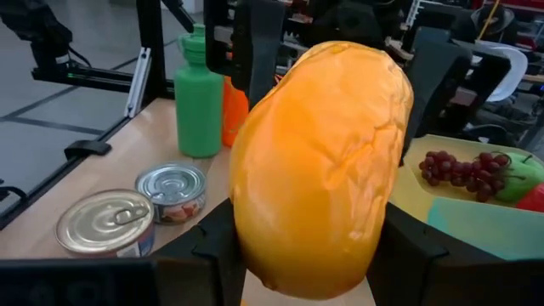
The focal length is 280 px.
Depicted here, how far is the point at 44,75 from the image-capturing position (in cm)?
61.2

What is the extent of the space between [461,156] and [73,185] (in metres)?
0.608

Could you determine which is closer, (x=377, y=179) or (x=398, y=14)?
(x=377, y=179)

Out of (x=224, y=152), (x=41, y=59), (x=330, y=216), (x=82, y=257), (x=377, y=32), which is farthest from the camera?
(x=41, y=59)

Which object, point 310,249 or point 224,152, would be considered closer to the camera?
point 310,249

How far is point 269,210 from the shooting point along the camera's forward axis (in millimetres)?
70

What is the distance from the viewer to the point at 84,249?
0.799 feet

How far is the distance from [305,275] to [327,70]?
0.058 metres

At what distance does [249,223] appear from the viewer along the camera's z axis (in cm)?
7.3

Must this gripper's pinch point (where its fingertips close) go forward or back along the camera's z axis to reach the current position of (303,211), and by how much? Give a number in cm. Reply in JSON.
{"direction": "back", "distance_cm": 4.1}

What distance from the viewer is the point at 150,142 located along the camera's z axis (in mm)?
468

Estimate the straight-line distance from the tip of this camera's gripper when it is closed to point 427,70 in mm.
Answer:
101

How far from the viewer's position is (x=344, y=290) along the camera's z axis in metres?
0.073

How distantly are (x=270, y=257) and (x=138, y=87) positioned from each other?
571mm

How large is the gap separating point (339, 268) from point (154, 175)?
322 millimetres

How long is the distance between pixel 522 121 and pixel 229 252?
221.0 cm

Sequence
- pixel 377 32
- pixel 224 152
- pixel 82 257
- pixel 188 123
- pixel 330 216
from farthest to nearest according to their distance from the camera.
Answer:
pixel 224 152 → pixel 188 123 → pixel 82 257 → pixel 377 32 → pixel 330 216

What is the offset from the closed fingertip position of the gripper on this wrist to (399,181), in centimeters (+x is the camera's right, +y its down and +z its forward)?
(17.6, 2.2, 29.8)

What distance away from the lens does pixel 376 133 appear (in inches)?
2.94

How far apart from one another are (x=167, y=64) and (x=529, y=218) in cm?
68.0

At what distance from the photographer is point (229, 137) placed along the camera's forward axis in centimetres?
47.8

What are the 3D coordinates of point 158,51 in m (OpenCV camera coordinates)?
(-0.240, -0.214, 0.570)

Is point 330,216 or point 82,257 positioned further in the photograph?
point 82,257

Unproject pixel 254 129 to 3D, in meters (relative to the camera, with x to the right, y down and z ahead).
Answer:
(-0.005, -0.007, 0.080)

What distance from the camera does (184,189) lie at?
0.336 meters

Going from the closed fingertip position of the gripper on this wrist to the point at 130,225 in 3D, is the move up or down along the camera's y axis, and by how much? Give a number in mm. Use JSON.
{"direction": "down", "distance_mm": 52}

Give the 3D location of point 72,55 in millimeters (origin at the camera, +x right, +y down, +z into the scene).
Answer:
(-481, -235, 652)
